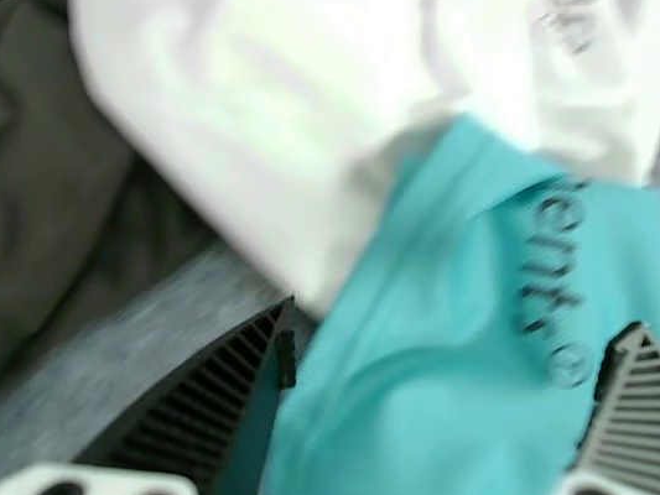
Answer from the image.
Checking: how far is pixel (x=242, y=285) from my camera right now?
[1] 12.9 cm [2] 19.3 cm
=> [2] 19.3 cm
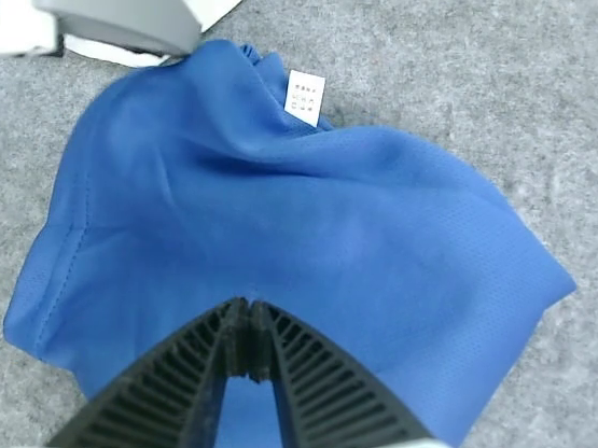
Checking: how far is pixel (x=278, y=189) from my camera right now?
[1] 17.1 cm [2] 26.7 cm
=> [1] 17.1 cm
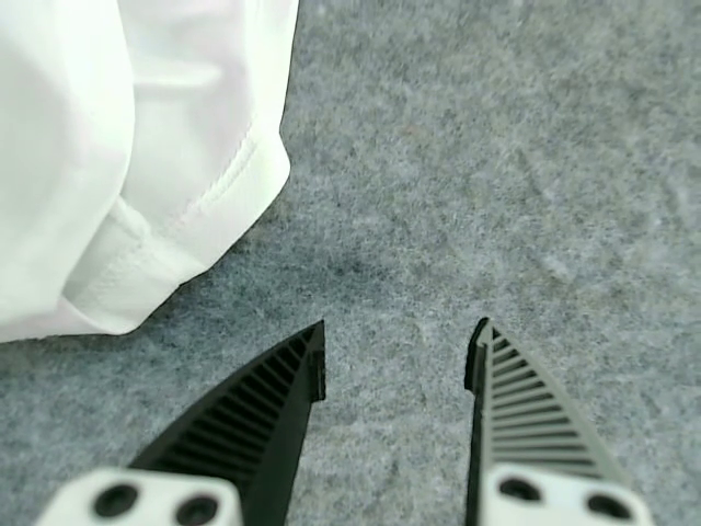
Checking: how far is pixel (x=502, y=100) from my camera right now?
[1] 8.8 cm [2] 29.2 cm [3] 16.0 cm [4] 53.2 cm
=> [3] 16.0 cm
